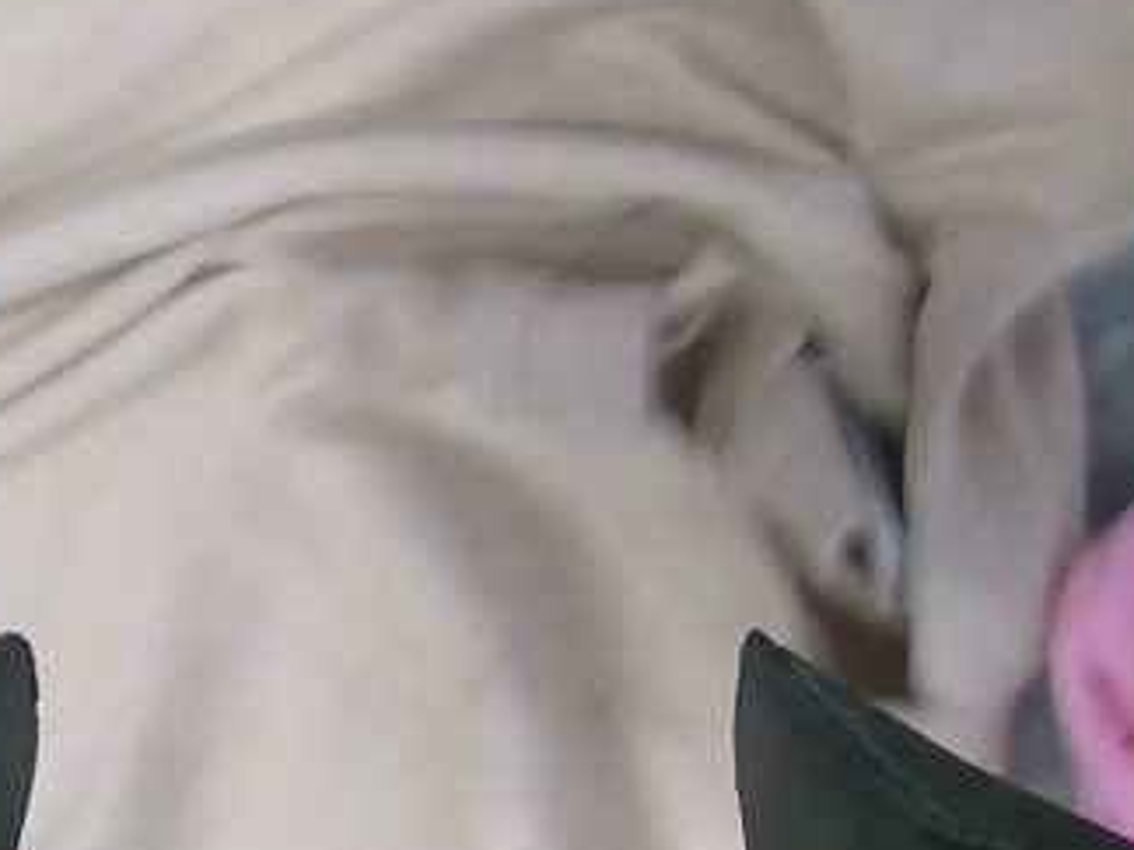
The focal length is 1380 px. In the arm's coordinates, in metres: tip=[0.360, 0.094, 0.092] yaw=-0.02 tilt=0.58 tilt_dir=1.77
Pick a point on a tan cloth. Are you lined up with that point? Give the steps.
Tan cloth: pixel (113, 162)
Spot straight below the gripper: (477, 452)
Gap right in the picture ~ -0.061 m
Gap up in the picture ~ 0.048 m
Picture right, in the arm's axes = (cos(yaw), sin(yaw)) = (cos(-0.02), sin(-0.02)) = (1.000, -0.020)
Picture up, in the arm's axes = (-sin(yaw), cos(yaw)) = (0.020, 1.000)
Move = gap right * picture right + gap up * picture up = -0.061 * (1.000, -0.020) + 0.048 * (0.020, 1.000) = (-0.060, 0.049) m
New position = tip + move = (0.360, 0.094) + (-0.060, 0.049) = (0.300, 0.143) m
Length of the move = sqrt((-0.060)**2 + 0.049**2) = 0.077 m
Lined up (within 0.02 m)? 0.077 >= 0.02, so no
